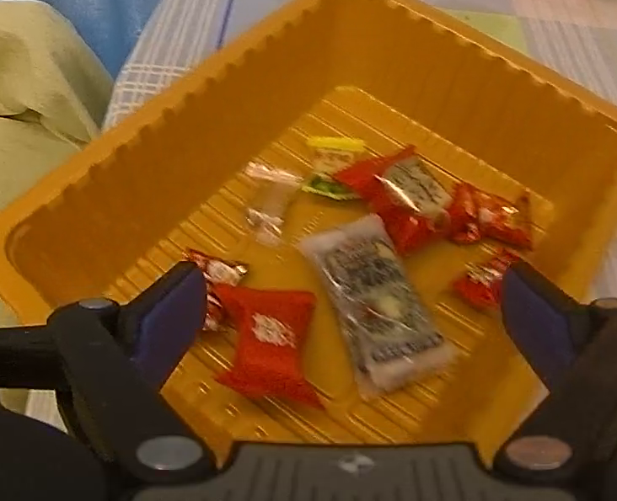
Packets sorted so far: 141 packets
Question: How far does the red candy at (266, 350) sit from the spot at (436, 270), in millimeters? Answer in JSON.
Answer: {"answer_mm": 107}

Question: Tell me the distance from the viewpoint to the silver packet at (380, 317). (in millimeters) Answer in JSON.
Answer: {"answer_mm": 283}

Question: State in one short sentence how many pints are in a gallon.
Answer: There are 8 pints in a gallon.

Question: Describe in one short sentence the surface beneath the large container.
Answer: It rests on a surface covered with a patterned, checked cloth.

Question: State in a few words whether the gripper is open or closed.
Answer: The gripper is open.

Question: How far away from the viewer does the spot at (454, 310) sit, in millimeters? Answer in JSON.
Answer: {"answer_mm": 310}

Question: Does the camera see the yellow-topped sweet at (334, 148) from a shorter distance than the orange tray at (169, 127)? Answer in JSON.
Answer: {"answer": false}

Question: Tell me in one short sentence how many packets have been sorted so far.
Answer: So far, 141 packets have been sorted.

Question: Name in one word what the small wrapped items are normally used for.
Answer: Eating

